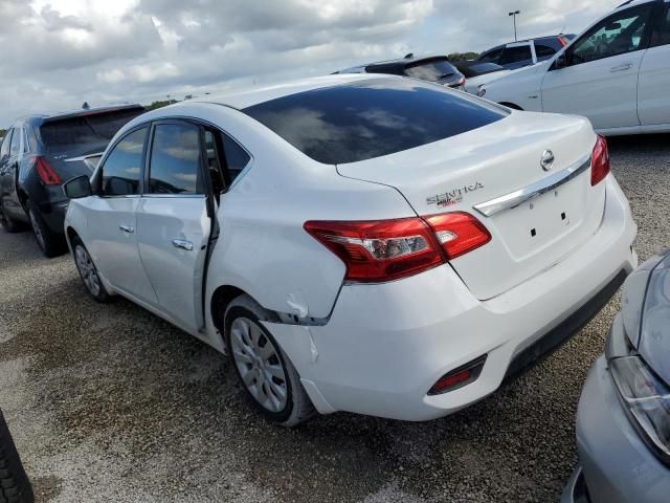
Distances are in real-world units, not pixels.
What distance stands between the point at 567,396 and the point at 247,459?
150cm

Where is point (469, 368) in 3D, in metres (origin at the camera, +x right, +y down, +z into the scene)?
(0.48, 0.42, 2.09)

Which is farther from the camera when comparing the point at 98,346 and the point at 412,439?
the point at 98,346

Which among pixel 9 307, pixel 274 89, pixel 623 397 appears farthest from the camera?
pixel 9 307

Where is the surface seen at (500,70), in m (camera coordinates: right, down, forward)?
(3.56, -3.88, 12.52)

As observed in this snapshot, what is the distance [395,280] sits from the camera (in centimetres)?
201

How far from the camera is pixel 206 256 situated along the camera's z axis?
2797 millimetres

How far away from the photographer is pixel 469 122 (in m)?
2.79

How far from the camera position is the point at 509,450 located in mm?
2426

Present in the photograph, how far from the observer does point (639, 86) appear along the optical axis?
631 cm

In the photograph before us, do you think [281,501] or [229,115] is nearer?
[281,501]

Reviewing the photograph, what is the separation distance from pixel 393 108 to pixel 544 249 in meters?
1.03

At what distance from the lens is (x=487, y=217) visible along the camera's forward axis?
84.1 inches

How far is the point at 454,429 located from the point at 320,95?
1735mm

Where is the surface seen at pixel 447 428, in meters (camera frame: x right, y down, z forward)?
(0.51, 0.80, 2.64)

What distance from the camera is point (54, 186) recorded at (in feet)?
21.3

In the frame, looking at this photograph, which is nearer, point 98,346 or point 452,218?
point 452,218

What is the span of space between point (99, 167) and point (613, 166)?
17.5ft

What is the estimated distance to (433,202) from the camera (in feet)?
6.75

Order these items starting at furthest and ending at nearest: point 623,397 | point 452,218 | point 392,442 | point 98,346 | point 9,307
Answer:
point 9,307 → point 98,346 → point 392,442 → point 452,218 → point 623,397

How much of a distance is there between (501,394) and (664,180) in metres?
3.92

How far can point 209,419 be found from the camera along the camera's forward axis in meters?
3.02

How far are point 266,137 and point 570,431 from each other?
71.5 inches
